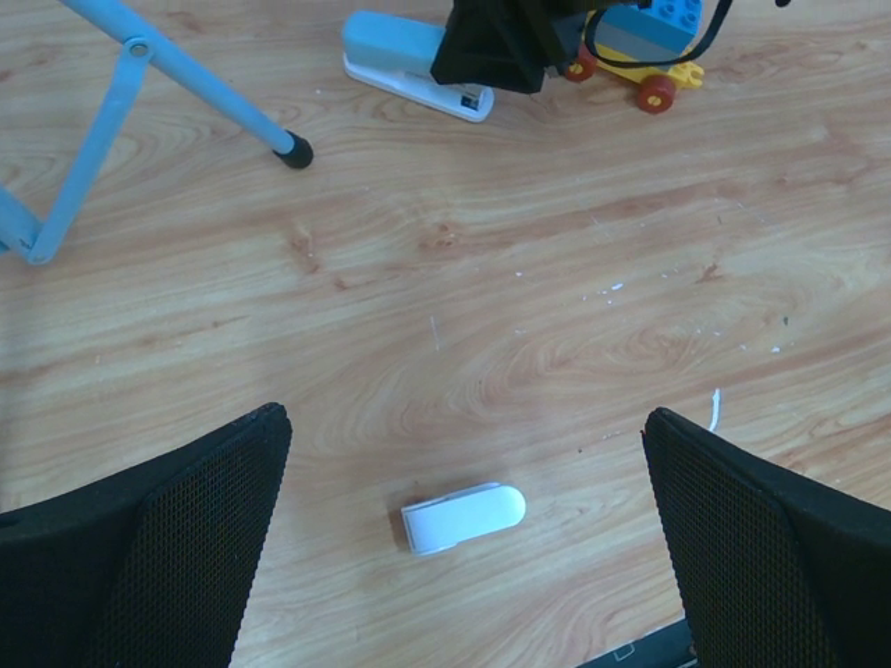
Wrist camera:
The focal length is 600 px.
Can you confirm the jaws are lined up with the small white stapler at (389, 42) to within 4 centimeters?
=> nope
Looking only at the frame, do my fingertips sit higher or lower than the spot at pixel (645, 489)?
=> higher
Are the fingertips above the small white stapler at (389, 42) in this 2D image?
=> nope
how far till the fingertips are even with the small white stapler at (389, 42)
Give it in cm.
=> 30 centimeters
